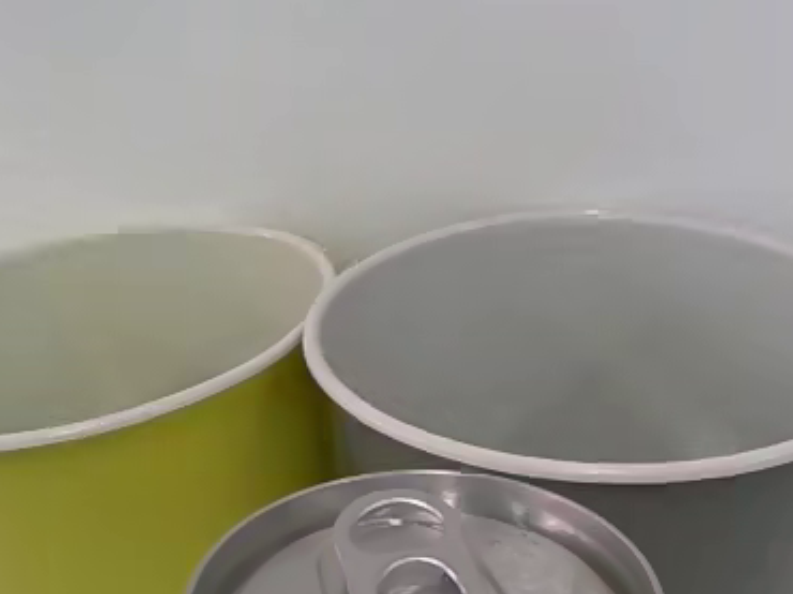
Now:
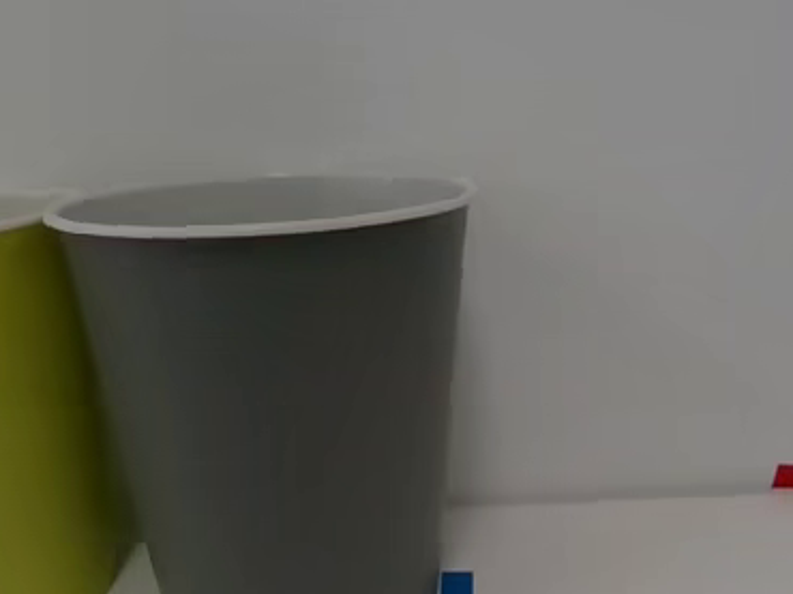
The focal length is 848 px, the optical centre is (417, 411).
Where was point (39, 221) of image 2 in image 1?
[297, 353]
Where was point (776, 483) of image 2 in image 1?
out of view
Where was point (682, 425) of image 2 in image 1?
out of view
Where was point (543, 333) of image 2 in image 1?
out of view
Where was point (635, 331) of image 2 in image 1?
out of view
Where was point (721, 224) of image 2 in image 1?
out of view
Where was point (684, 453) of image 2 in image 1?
out of view
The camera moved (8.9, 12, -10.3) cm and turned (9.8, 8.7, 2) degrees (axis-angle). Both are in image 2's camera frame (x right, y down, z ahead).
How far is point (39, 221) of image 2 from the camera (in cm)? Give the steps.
Match in image 1: (297, 353)
Lens distortion: small
With the camera's turn undone = (297, 353) rotated by (-9.8, -8.7, -2) degrees = (161, 506)
Shift in y = 506 - 221 = 285 px
Pixels from centre = 506 - 411 = 95 px
Depth = (focal length * move down - pixels from centre * move ahead) / shift = (848 * 12 - 95 * (-10.3)) / 285 = (10176 - (-978.5)) / 285 = 11154.5 / 285 = 39.1 cm
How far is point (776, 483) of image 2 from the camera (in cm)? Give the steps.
Match in image 1: out of view, so can't triangulate
Depth by eye ≈ 58.6 cm
